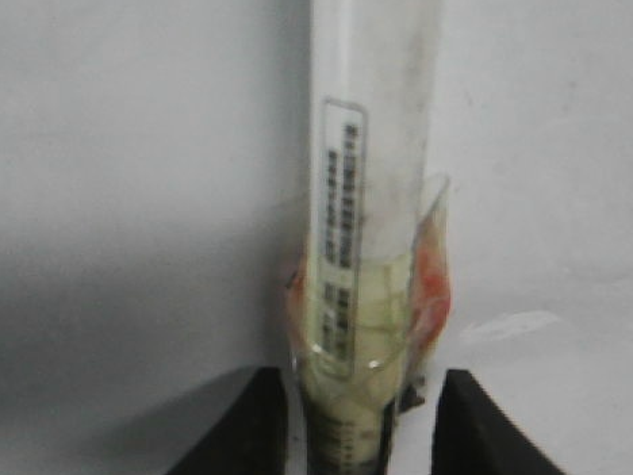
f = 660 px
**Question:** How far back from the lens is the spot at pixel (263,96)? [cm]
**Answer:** 10.3 centimetres

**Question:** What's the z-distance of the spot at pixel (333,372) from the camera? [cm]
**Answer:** 9.6 centimetres

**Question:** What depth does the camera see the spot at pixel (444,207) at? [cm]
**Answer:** 11.5 centimetres

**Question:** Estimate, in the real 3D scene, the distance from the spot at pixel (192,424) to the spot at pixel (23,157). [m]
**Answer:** 0.061 metres

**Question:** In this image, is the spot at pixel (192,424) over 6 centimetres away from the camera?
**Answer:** yes

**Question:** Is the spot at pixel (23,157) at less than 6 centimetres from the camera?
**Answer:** no

